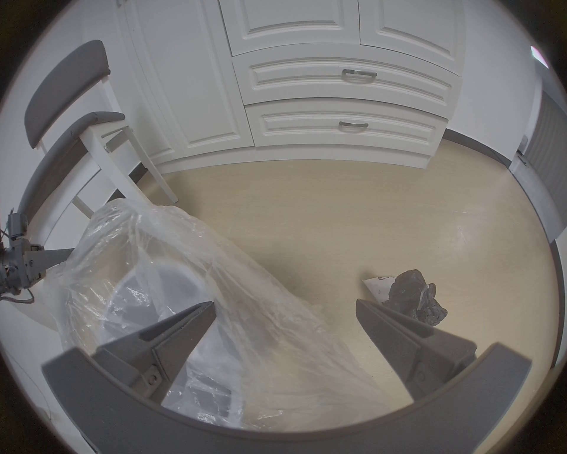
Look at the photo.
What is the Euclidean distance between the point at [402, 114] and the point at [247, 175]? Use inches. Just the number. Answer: 26.0
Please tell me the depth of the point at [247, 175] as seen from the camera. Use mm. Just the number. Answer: 637
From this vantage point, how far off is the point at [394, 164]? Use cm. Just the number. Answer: 56.8
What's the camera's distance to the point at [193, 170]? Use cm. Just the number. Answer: 74.5
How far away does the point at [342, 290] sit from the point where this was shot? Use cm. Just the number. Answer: 32.9
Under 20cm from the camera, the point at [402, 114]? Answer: No
